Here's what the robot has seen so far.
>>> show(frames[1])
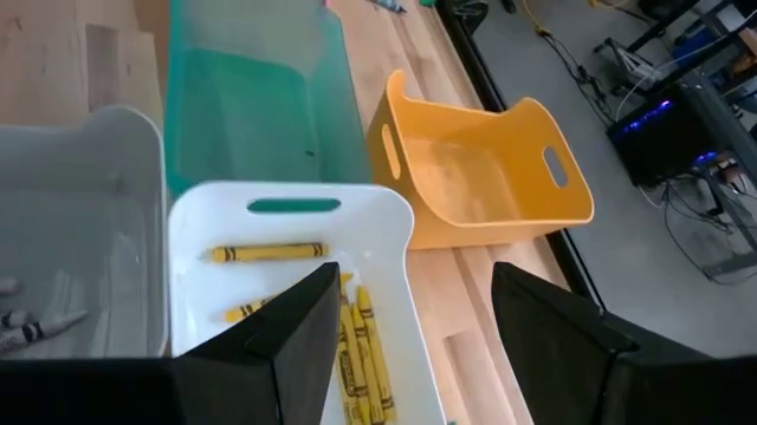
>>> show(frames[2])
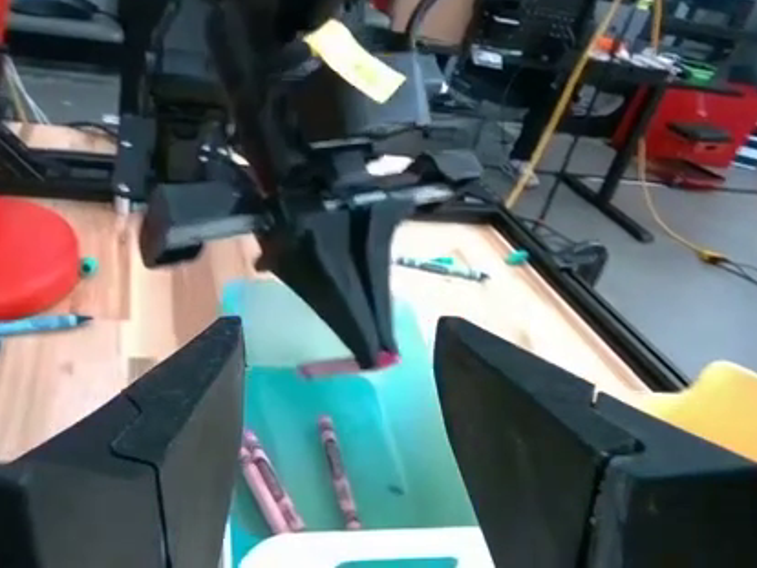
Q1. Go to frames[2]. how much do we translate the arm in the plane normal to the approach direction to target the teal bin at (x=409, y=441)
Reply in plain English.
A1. 0.062m right and 0.197m down to line up with the teal bin at (x=409, y=441).

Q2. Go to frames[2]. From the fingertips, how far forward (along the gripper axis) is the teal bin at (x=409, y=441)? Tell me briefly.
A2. About 0.211m.

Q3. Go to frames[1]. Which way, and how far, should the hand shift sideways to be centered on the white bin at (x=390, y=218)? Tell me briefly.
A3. 0.008m left, roughly.

